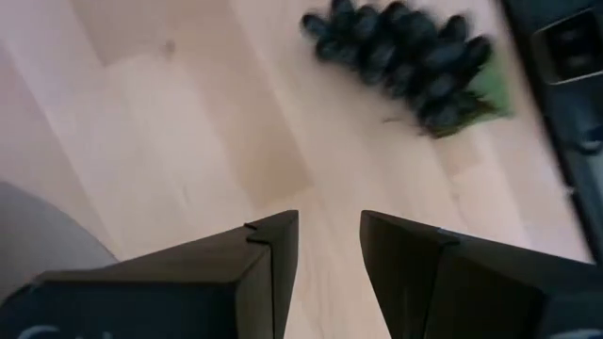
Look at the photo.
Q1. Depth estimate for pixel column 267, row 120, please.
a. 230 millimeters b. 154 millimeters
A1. a.

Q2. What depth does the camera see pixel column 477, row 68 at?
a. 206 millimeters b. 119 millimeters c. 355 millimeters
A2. a.

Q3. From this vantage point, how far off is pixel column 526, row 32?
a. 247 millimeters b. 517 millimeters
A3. a.

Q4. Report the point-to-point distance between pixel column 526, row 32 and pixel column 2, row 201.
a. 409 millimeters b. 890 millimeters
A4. a.

